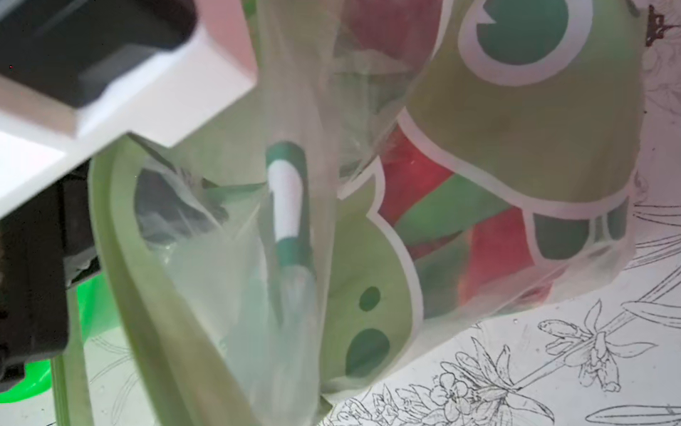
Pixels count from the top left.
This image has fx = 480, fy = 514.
The point at (178, 6) is less than 9 centimetres from camera, true?
Yes.
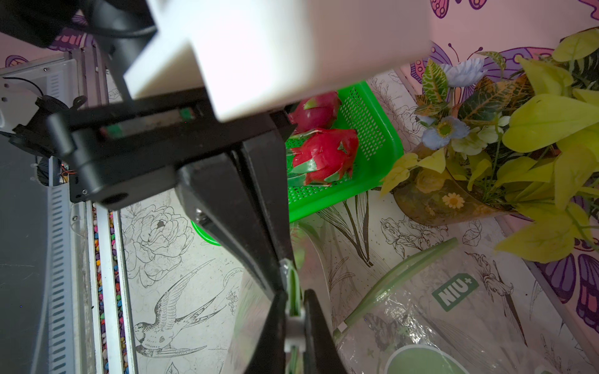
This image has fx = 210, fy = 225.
The green tray at (373, 139) is less than 20 centimetres from camera, true?
No.
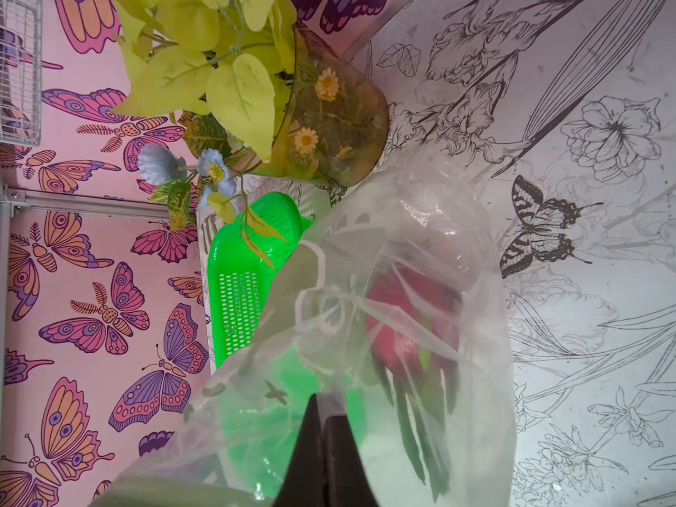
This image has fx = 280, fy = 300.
The point at (641, 177) is less than 50 centimetres from camera, true?
Yes.
